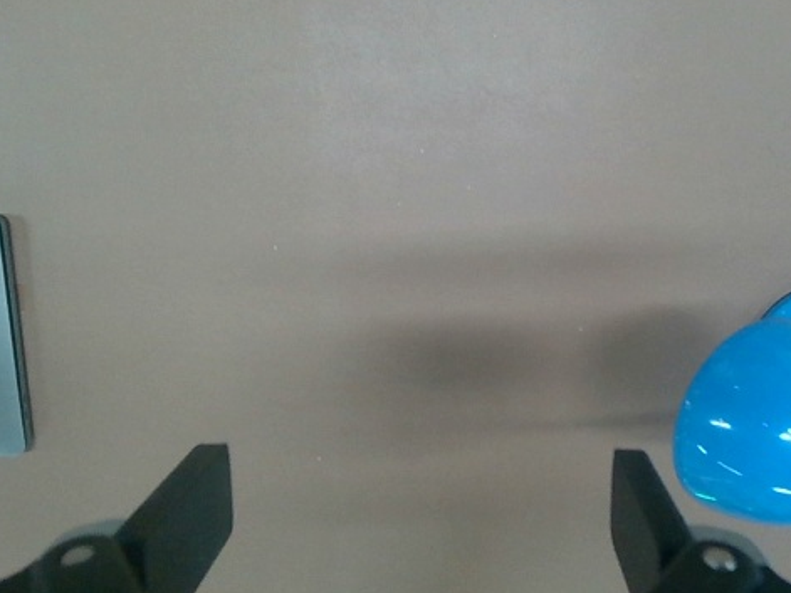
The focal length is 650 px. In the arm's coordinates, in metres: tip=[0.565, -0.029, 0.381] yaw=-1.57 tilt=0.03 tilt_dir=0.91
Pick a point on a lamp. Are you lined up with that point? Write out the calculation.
Lamp: pixel (781, 440)
Going straight down, the gripper lands at: (464, 251)
Gap right in the picture ~ 0.159 m
Gap up in the picture ~ -0.061 m
Picture right, in the arm's axes = (cos(yaw), sin(yaw)) = (cos(-1.57), sin(-1.57)) = (0.001, -1.000)
Picture up, in the arm's axes = (-sin(yaw), cos(yaw)) = (1.000, 0.001)
Move = gap right * picture right + gap up * picture up = 0.159 * (0.001, -1.000) + (-0.061) * (1.000, 0.001) = (-0.061, -0.159) m
Target = tip + move = (0.565, -0.029) + (-0.061, -0.159) = (0.504, -0.188) m
Distance to move = sqrt((-0.061)**2 + (-0.159)**2) = 0.170 m
Lined up (within 0.02 m)? 0.170 >= 0.02, so no
